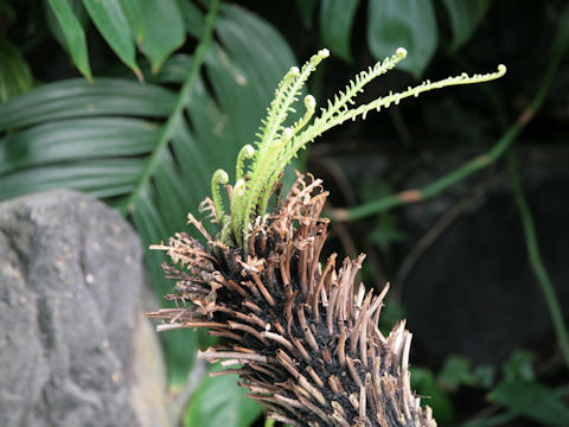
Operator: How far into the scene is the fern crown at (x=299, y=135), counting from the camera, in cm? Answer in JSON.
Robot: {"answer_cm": 60.7}
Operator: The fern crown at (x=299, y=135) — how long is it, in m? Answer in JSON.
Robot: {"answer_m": 0.200}
